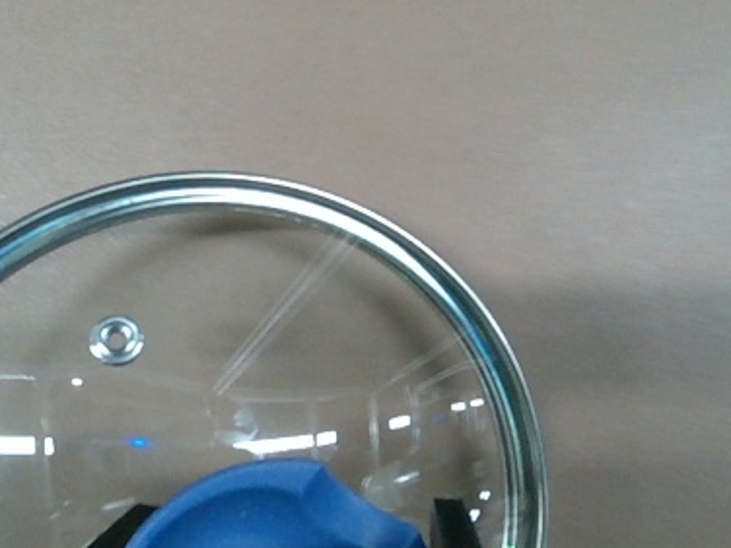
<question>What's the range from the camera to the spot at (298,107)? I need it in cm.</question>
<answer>Looking through the camera, the spot at (298,107) is about 21.8 cm away.</answer>
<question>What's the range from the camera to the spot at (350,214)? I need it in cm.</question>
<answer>Looking through the camera, the spot at (350,214) is about 20.7 cm away.</answer>
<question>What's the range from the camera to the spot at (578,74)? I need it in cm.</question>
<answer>Looking through the camera, the spot at (578,74) is about 22.8 cm away.</answer>
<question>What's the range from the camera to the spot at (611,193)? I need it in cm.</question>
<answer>Looking through the camera, the spot at (611,193) is about 22.9 cm away.</answer>
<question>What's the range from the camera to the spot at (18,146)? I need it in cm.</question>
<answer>Looking through the camera, the spot at (18,146) is about 20.9 cm away.</answer>
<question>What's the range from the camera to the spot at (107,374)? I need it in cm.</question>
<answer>Looking through the camera, the spot at (107,374) is about 21.1 cm away.</answer>
